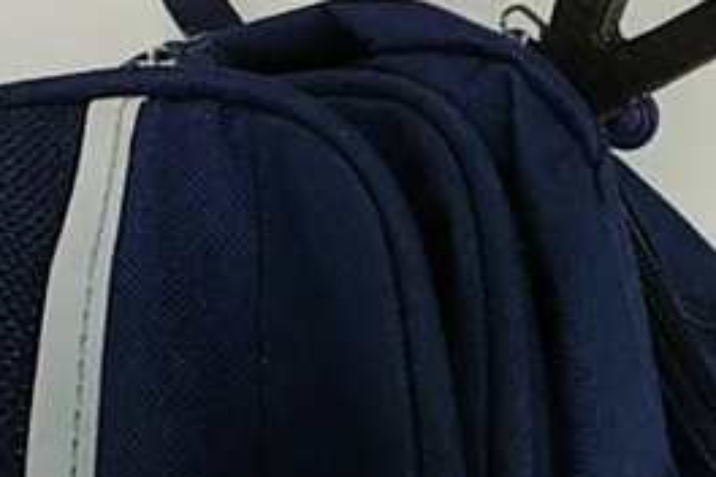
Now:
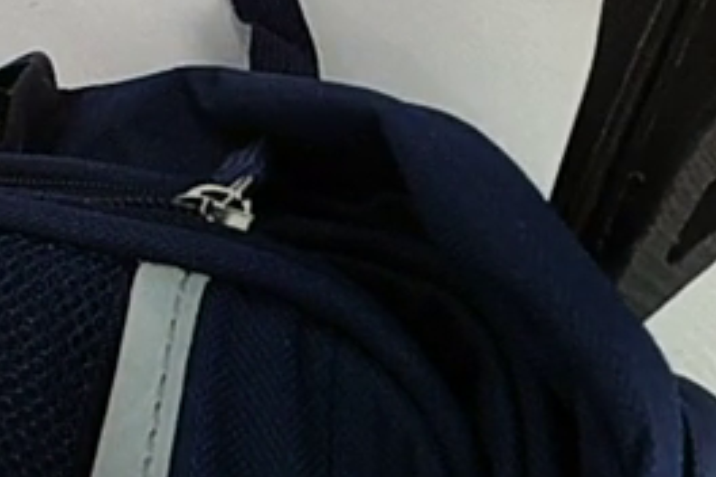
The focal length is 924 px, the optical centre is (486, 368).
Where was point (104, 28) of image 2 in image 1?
hidden
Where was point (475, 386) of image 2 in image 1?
moved
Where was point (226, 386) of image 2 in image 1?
moved
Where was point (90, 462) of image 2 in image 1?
moved
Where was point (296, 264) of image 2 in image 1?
moved
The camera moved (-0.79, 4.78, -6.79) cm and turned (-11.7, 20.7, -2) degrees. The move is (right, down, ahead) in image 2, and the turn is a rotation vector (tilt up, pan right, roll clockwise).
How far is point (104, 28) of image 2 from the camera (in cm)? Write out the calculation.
Match in image 1: hidden, so can't triangulate
Depth by eye: about 29.9 cm
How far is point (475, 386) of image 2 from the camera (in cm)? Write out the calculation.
Match in image 1: it moved, so can't triangulate
Depth by eye: about 10.6 cm
